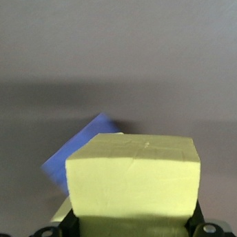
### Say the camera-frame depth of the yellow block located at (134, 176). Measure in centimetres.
12.4 cm.

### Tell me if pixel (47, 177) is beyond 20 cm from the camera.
Yes.

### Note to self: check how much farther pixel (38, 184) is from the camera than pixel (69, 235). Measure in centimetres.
22.7 cm.

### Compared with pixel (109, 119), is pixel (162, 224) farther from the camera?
No.

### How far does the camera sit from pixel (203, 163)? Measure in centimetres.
29.8 cm.

